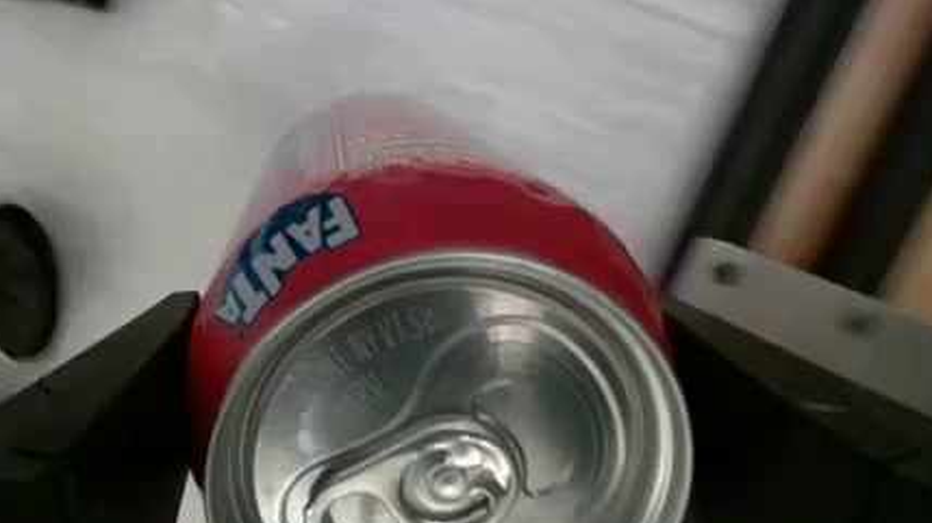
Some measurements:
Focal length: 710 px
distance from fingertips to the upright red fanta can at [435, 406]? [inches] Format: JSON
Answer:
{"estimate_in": 1.3}
